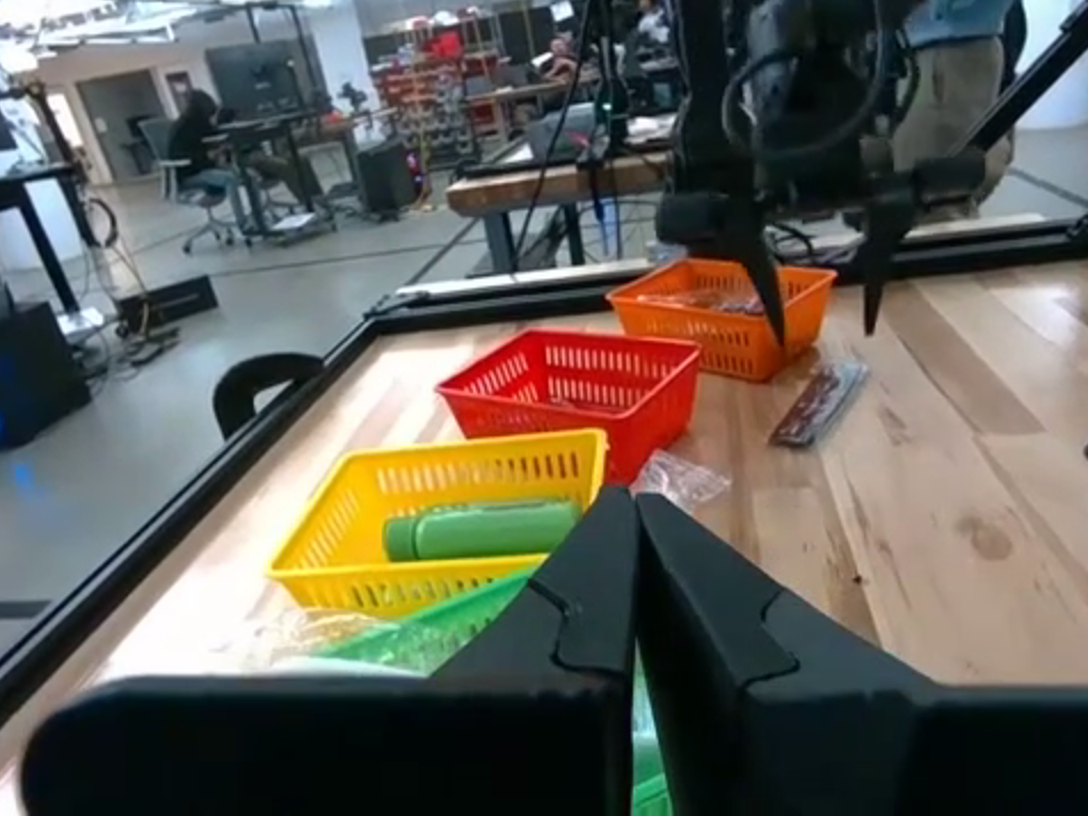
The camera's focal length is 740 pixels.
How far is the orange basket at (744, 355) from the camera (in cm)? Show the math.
True size ≈ 17.5 cm
Edge pixels: (617, 311), (819, 327)
Apparent size = sqrt((819 - 617)^2 + (327 - 311)^2) = 203 px
Distance from the camera = focal length * true size / apparent size = 740 * 17.5 / 203 = 63.8 cm
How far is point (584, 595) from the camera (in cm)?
7.3
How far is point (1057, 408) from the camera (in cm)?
49.6
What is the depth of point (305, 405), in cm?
71.4
